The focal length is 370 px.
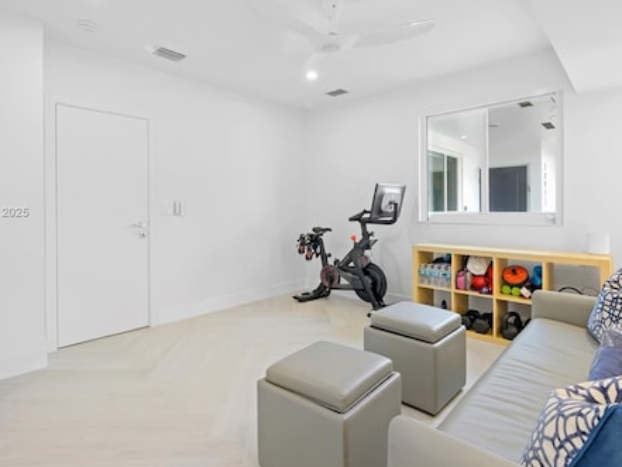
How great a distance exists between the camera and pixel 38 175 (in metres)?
2.86

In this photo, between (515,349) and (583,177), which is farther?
(583,177)

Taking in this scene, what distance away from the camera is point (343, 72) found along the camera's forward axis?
3.99m

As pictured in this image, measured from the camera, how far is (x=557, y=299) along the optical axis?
2.61m

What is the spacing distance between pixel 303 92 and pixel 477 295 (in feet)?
10.1

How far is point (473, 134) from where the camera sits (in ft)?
14.0

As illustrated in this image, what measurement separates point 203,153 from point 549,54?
366cm

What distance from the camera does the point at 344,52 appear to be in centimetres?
349

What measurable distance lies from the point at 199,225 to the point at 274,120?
1.84 metres

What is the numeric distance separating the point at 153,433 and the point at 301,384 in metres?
1.06

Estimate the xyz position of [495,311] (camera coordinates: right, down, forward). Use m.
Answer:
(1.71, 0.71, 3.59)

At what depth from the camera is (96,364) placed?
2991 millimetres

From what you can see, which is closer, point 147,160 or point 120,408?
point 120,408

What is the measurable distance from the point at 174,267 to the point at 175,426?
2.17 m

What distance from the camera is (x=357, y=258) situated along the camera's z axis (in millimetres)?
4459

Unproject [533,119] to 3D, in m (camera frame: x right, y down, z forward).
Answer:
(2.27, -1.18, 3.85)

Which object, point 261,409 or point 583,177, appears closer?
point 261,409

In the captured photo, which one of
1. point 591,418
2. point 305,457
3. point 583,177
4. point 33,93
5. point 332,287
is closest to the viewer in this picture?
point 591,418

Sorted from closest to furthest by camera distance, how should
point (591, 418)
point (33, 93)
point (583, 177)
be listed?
point (591, 418)
point (33, 93)
point (583, 177)

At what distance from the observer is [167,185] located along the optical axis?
157 inches

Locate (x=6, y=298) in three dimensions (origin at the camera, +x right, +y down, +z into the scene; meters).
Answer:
(-2.28, 0.48, 2.76)

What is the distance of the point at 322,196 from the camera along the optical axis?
17.8 feet

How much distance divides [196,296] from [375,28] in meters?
3.30
